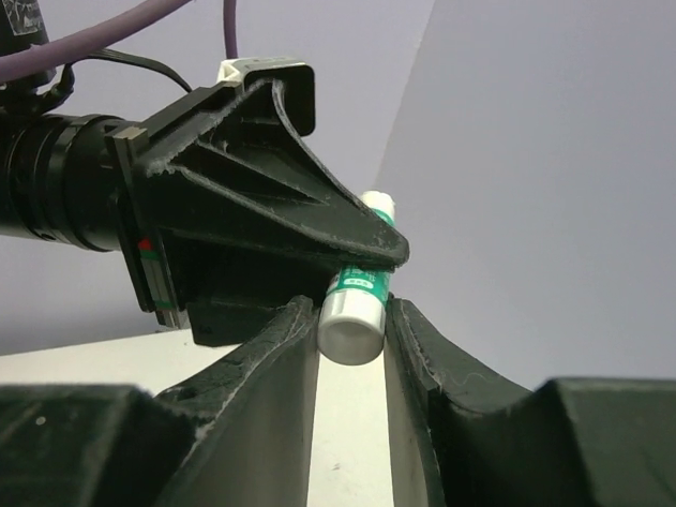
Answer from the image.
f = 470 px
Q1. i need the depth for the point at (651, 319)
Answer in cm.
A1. 49.5 cm

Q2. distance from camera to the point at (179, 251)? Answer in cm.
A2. 16.3 cm

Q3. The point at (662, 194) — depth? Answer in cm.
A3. 47.8 cm

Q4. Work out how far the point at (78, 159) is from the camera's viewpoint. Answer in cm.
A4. 17.9 cm

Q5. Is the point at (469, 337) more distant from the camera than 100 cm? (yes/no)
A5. no

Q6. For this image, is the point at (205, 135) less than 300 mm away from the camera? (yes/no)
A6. yes

